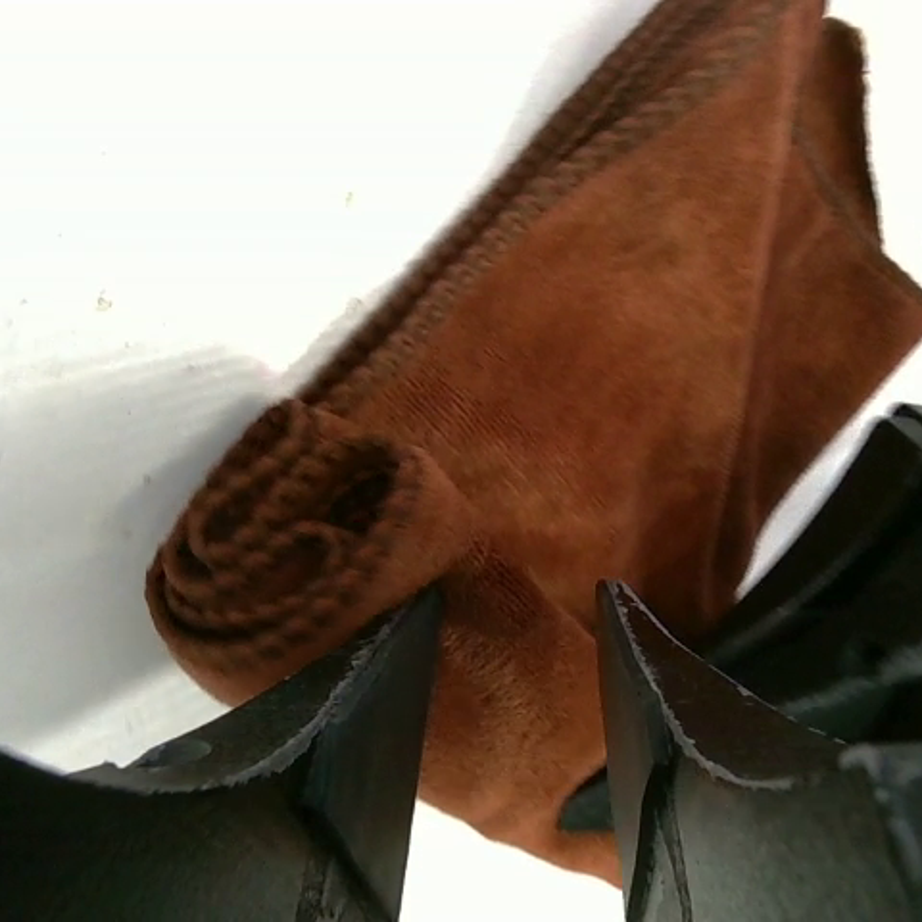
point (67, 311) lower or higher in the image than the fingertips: higher
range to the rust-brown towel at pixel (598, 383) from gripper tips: 5.1 cm
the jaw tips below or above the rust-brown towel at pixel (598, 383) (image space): below
